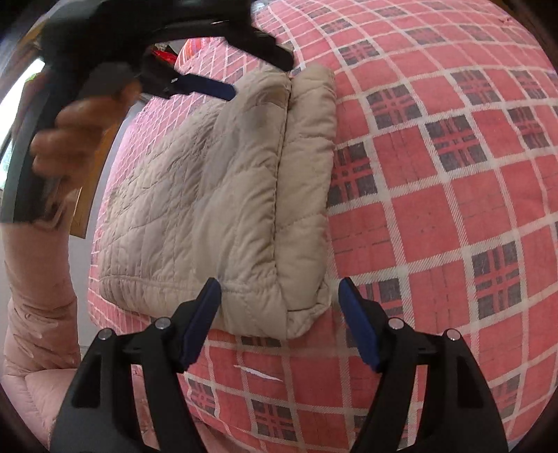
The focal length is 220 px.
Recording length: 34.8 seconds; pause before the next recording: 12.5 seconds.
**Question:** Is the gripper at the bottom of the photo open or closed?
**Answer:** The gripper is open.

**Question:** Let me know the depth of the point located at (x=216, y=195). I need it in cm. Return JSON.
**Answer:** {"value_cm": 14.5}

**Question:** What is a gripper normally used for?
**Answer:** Grasping and holding objects

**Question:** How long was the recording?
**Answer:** The recording was 34.8 seconds long.

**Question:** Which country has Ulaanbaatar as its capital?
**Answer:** Ulaanbaatar is the capital of Mongolia.

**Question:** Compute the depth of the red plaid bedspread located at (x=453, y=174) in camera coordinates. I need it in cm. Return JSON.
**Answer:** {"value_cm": 10.7}

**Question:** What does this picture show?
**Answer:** A beige quilted item lies folded on a red checked fabric, with a hand holding a black device at the upper left and two black gripper fingers at the bottom.

